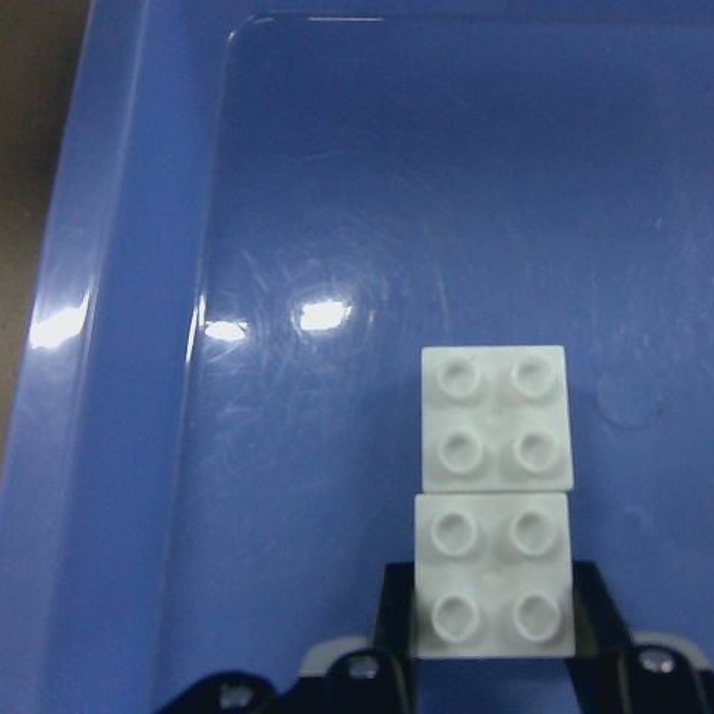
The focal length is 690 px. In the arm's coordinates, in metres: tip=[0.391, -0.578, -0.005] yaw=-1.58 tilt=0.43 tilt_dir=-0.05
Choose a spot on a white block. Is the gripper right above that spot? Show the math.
White block: pixel (493, 551)
Where the gripper would land: (491, 610)
Gap right in the image: about -0.001 m
Gap up in the image: about 0.012 m
Image right, in the arm's axes = (cos(yaw), sin(yaw)) = (cos(-1.58), sin(-1.58)) = (-0.009, -1.000)
Image up, in the arm's axes = (-sin(yaw), cos(yaw)) = (1.000, -0.009)
Move = gap right * image right + gap up * image up = -0.001 * (-0.009, -1.000) + 0.012 * (1.000, -0.009) = (0.012, 0.001) m
New position = tip + move = (0.391, -0.578) + (0.012, 0.001) = (0.403, -0.577) m
Distance to move = sqrt(0.012^2 + 0.001^2) = 0.012 m
Lined up (within 0.02 m)? 0.012 < 0.02, so yes
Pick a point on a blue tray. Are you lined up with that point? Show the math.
Blue tray: pixel (662, 189)
Where the gripper would land: (491, 610)
Gap right in the image: about 0.050 m
Gap up in the image: about 0.106 m
Image right, in the arm's axes = (cos(yaw), sin(yaw)) = (cos(-1.58), sin(-1.58)) = (-0.009, -1.000)
Image up, in the arm's axes = (-sin(yaw), cos(yaw)) = (1.000, -0.009)
Move = gap right * image right + gap up * image up = 0.050 * (-0.009, -1.000) + 0.106 * (1.000, -0.009) = (0.106, -0.051) m
New position = tip + move = (0.391, -0.578) + (0.106, -0.051) = (0.497, -0.629) m
Distance to move = sqrt(0.106^2 + (-0.051)^2) = 0.118 m
Lined up (within 0.02 m)? 0.118 >= 0.02, so no
